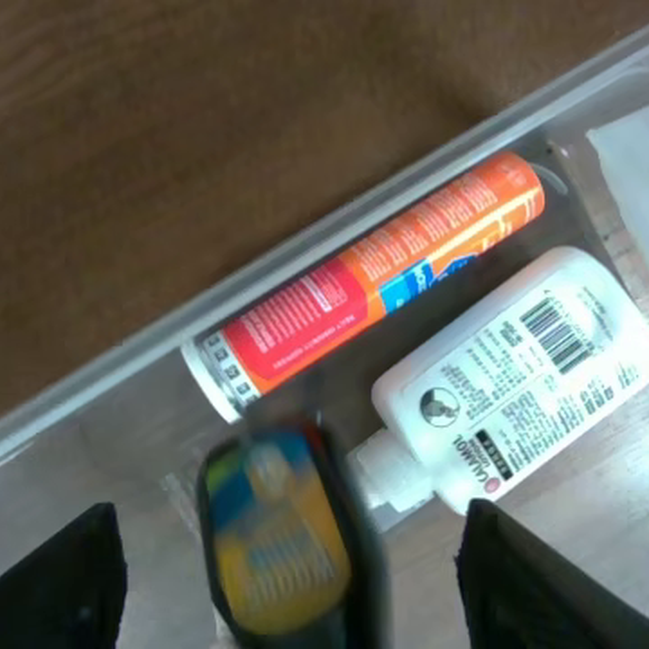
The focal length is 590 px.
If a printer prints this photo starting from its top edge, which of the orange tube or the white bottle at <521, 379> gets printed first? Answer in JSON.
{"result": "the orange tube"}
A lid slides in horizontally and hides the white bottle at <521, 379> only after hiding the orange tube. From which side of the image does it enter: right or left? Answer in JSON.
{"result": "left"}
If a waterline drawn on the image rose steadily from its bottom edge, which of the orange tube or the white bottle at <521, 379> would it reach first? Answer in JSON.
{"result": "the white bottle"}
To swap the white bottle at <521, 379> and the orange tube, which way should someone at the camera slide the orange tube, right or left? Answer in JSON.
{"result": "right"}
